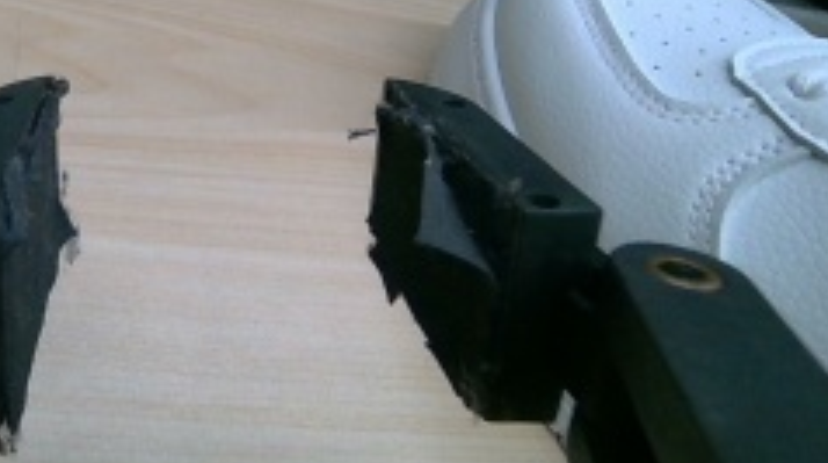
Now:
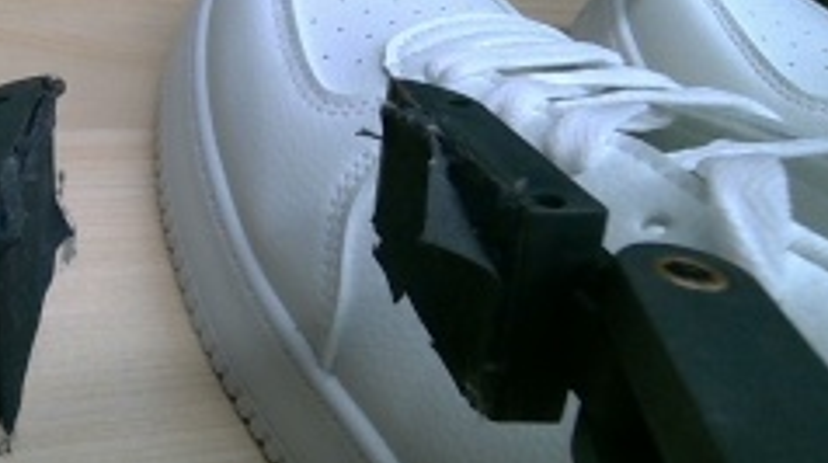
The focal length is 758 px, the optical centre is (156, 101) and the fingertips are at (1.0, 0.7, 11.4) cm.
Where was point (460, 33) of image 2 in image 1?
[807, 52]
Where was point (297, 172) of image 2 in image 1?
[643, 175]
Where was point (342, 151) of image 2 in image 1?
[700, 157]
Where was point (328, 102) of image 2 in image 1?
[672, 109]
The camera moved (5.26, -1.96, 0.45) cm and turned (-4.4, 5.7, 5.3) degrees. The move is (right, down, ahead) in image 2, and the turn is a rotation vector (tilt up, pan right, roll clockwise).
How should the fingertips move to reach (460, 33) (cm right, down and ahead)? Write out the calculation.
In image 1: (807, 52)
Lens distortion: small
With the camera's turn undone = (807, 52) rotated by (4.4, -5.7, -5.3) degrees = (683, -54)
Parallax in x = 683 − 460 = 223 px
Pixels from centre = 683 − 156 = 527 px
Depth = (focal length × move right − pixels from centre × move ahead) / parallax = (758 × 5.26 − 527 × 0.45) / 223 = (3987.08 − 237.15) / 223 = 3749.93 / 223 = 16.8 cm
Right of the camera = (x − centre x) × depth / focal length = (460 − 156) × 16.8 / 758 = 6.7 cm
Down from the camera = (y − centre y) × depth / focal length = (33 − 101) × 16.8 / 758 = -1.5 cm
From the fingertips = (right, down, depth) − fingertips = (6.7, -1.5, 16.8) − (1.0, 0.7, 11.4) = (5.7, -2.2, 5.4) cm
Would the fingertips close on that exact spot? no
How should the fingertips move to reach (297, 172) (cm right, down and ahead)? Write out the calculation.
In image 1: (643, 175)
Lens distortion: small
With the camera's turn undone = (643, 175) rotated by (4.4, -5.7, -5.3) degrees = (543, 75)
Parallax in x = 543 − 297 = 246 px
Pixels from centre = 543 − 156 = 387 px
Depth = (focal length × move right − pixels from centre × move ahead) / parallax = (758 × 5.26 − 387 × 0.45) / 246 = (3987.08 − 174.15) / 246 = 3812.93 / 246 = 15.5 cm
Right of the camera = (x − centre x) × depth / focal length = (297 − 156) × 15.5 / 758 = 2.9 cm
Down from the camera = (y − centre y) × depth / focal length = (172 − 101) × 15.5 / 758 = 1.5 cm
From the fingertips = (right, down, depth) − fingertips = (2.9, 1.5, 15.5) − (1.0, 0.7, 11.4) = (1.9, 0.8, 4.1) cm
Would the fingertips close on that exact spot? no
